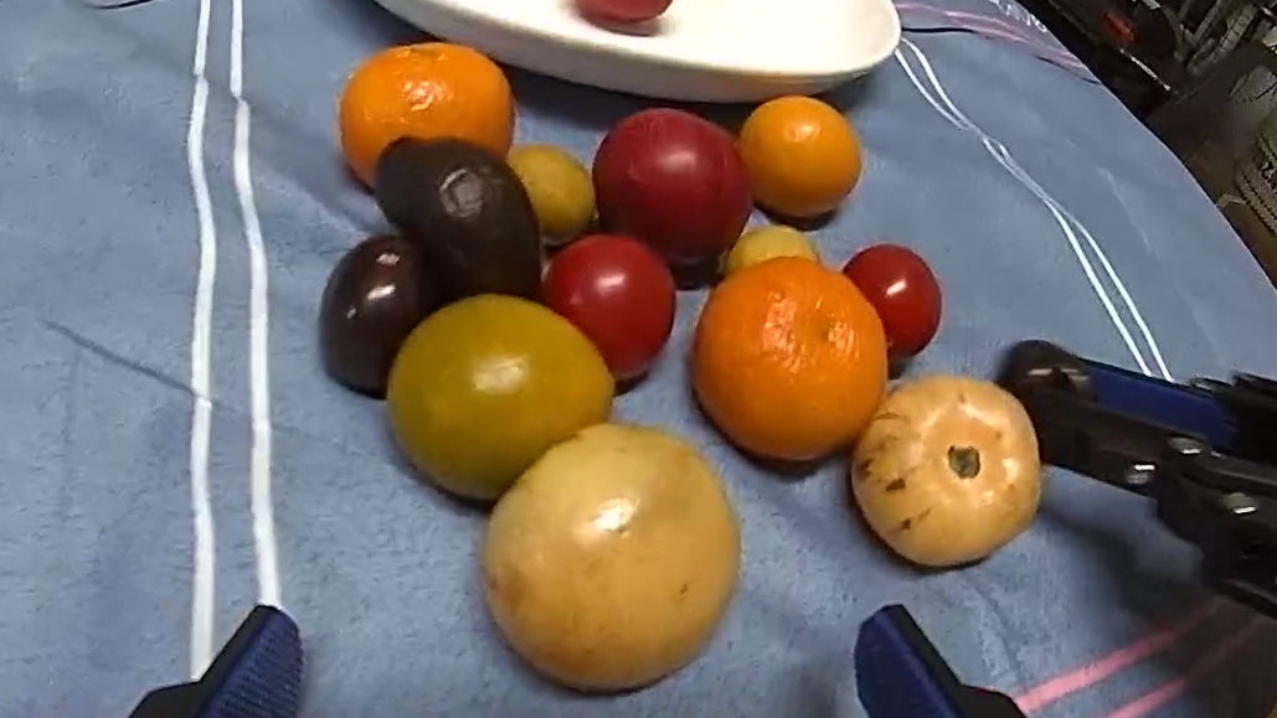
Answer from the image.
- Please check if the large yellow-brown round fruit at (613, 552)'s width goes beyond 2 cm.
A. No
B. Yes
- B
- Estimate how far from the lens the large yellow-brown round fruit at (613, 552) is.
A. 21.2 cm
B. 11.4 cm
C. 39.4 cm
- B
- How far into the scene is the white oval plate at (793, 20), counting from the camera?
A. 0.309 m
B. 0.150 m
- A
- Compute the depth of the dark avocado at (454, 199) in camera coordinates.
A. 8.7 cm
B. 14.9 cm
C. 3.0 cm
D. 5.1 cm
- B
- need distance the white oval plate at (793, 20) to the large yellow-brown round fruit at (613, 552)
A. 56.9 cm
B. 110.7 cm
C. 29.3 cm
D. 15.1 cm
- C
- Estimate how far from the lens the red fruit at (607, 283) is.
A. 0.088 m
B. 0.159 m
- B
